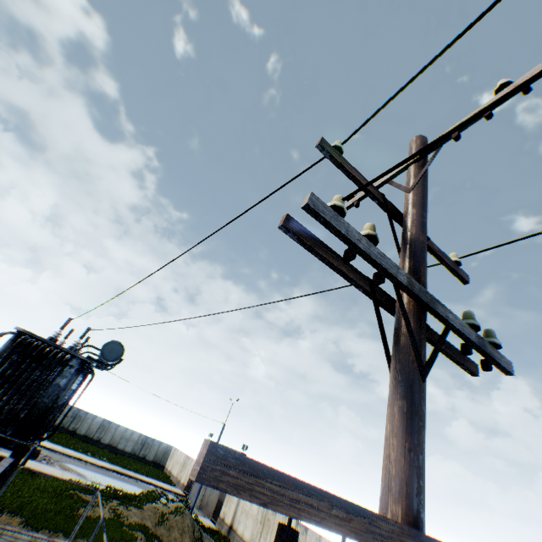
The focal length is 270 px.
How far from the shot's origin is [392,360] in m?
1.86

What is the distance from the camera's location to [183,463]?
38.3m

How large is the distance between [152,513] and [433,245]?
82.6ft

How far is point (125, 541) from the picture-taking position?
14422 millimetres

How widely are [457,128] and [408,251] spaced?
130cm

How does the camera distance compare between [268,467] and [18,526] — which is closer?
[268,467]

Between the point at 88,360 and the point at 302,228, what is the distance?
11.2m

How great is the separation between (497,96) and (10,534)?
803 inches

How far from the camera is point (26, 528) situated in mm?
12531

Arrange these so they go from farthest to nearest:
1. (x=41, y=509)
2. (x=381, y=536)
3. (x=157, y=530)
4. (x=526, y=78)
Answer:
(x=157, y=530)
(x=41, y=509)
(x=526, y=78)
(x=381, y=536)

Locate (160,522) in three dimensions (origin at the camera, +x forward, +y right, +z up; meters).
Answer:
(18.17, -7.41, -16.89)

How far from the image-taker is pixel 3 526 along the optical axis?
1145 centimetres

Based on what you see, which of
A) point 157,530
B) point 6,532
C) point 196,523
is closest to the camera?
point 6,532

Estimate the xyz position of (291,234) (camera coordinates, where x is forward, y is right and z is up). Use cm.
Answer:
(186, 14, 25)

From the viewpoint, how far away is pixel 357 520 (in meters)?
1.09

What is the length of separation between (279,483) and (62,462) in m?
35.7

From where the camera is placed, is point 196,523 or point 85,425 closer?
point 196,523

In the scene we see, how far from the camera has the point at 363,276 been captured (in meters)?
2.10

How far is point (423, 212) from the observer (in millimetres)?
2607

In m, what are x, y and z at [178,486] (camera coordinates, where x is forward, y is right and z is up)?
(35.66, -12.20, -28.36)

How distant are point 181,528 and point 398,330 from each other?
25.2 m

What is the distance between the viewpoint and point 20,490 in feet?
48.0

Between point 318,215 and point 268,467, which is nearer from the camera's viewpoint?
point 268,467
